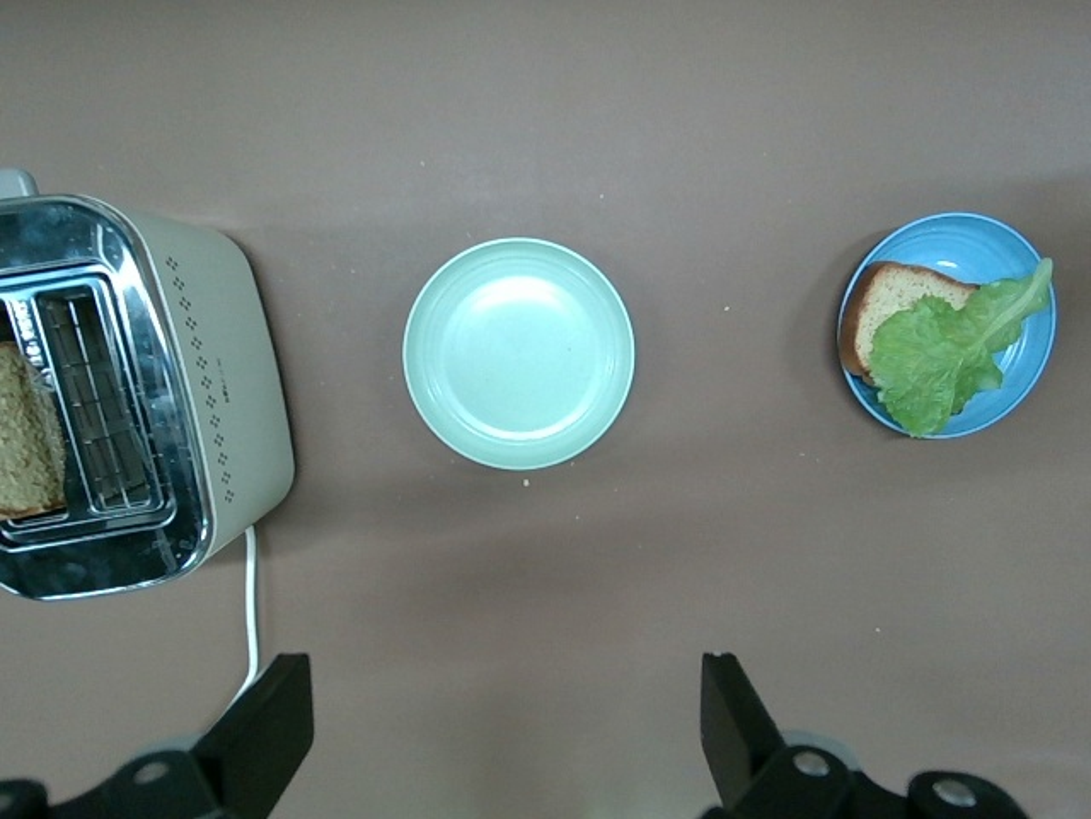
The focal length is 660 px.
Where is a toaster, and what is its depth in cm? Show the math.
Position in the image: (133, 314)
Edge pixels: (147, 214), (147, 586)
Apparent size = 586 - 214 = 372 px
True size ≈ 23.9 cm
Depth = focal length · true size / apparent size = 660 · 23.9 / 372 = 42.4 cm
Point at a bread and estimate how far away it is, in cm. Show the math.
Position in the image: (31, 444)
Edge pixels: (32, 371), (32, 514)
Apparent size = 514 - 371 = 143 px
True size ≈ 8.8 cm
Depth = focal length · true size / apparent size = 660 · 8.8 / 143 = 40.6 cm
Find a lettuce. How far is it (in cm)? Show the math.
Position in the image: (933, 348)
Edge pixels: (879, 400), (1050, 271)
Apparent size = √((1050 - 879)² + (400 - 271)²) = 214 px
True size ≈ 17.0 cm
Depth = focal length · true size / apparent size = 660 · 17.0 / 214 = 52.4 cm
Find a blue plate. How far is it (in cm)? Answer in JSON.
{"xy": [975, 248], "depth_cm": 58.5}
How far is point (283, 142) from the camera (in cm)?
55.3
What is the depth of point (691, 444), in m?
0.610
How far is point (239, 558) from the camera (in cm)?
60.7
